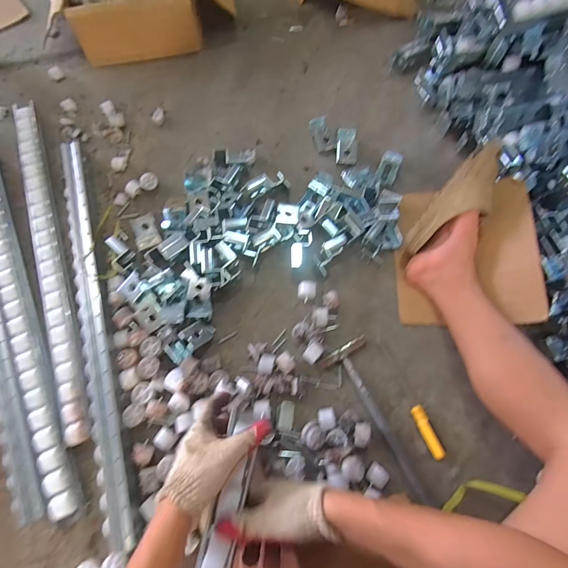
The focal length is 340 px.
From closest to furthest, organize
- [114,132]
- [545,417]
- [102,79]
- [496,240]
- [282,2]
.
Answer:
[545,417], [496,240], [114,132], [102,79], [282,2]

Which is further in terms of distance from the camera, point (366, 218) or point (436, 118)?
point (436, 118)

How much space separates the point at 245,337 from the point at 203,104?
2.035 ft

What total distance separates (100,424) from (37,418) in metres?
0.11

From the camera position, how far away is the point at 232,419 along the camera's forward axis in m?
0.46

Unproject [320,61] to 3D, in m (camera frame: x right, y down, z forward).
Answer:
(0.101, -0.623, 0.938)

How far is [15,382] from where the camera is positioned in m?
0.59

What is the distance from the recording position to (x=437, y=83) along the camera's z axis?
83.8 centimetres

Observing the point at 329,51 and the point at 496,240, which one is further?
the point at 329,51

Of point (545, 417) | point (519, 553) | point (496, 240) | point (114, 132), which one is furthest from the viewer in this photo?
point (114, 132)

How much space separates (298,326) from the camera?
65.2cm

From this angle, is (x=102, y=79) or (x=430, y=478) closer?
(x=430, y=478)

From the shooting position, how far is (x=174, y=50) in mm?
932

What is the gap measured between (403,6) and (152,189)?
96.6 cm

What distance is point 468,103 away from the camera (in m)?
0.81

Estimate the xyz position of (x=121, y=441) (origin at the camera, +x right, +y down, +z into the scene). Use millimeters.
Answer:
(-276, 267, 568)

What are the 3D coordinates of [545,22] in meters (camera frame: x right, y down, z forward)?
(0.540, -0.540, 0.692)

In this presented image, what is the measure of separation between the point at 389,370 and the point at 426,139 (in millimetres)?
588

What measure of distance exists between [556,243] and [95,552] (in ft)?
3.13

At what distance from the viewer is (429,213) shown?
2.108 feet

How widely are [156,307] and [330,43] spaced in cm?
89.3

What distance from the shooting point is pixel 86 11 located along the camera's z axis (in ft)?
2.67

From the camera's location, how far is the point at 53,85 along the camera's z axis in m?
0.88
